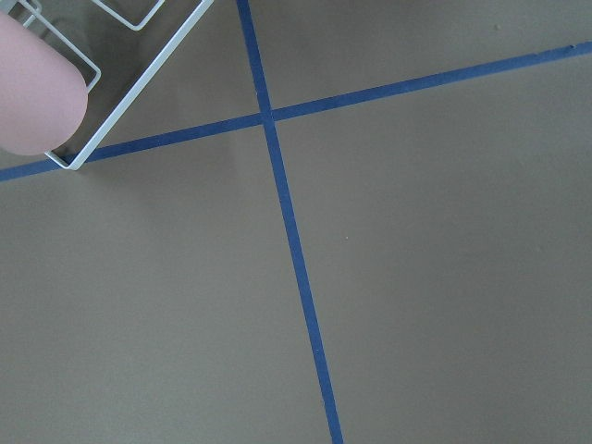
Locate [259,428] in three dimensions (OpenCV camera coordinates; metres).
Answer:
(-0.033, 0.181, 0.381)

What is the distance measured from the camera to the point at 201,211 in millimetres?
370

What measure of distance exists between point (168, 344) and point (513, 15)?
40.8cm

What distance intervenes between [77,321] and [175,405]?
11.3 centimetres

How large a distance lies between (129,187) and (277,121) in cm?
13.8

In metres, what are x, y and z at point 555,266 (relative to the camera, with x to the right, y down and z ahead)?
(0.225, 0.037, 0.374)

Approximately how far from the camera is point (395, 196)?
0.37 metres

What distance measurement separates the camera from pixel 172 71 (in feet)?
1.19

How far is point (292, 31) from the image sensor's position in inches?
14.24

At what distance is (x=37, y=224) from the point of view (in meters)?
0.37

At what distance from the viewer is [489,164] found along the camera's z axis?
1.209 ft

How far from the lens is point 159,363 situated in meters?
0.38

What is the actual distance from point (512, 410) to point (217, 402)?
26.2cm

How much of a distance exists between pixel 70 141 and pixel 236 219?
0.507 feet

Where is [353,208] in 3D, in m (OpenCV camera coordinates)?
(0.049, -0.014, 0.370)

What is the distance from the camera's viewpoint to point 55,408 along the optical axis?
1.244 ft

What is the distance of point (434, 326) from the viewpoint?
1.235ft

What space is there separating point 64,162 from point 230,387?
0.24 m
